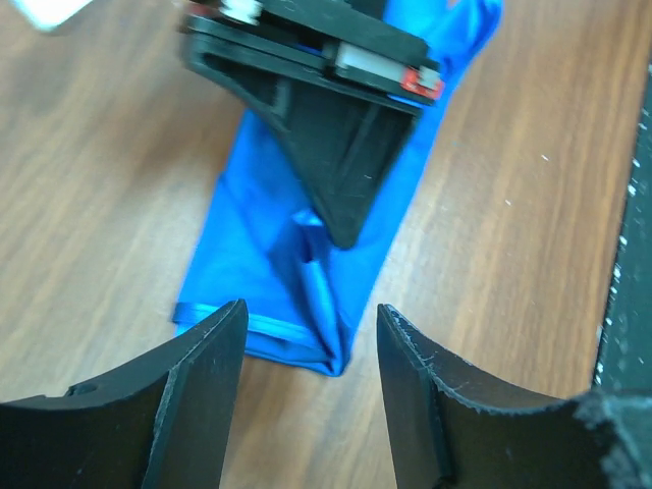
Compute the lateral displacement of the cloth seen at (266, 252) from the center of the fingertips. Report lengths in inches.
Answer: It's 1.1 in to the left.
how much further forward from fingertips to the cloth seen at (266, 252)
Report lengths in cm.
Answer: Estimated 5.9 cm.
